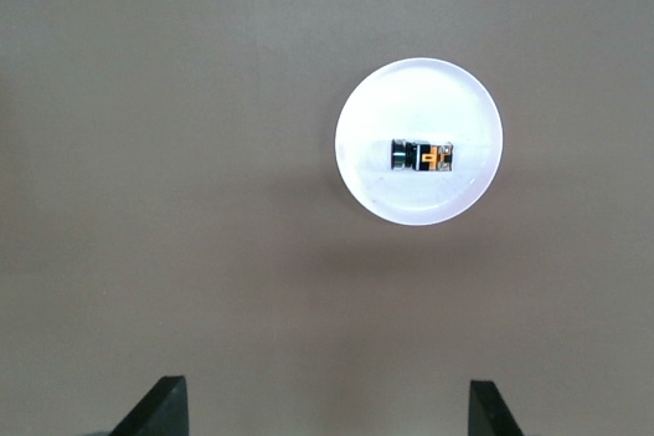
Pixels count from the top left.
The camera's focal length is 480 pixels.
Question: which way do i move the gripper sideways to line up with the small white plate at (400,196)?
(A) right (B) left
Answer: A

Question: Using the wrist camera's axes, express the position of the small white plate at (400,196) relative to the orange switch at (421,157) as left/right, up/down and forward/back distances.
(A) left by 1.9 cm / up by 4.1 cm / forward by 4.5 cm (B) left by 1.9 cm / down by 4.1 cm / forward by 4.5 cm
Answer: B

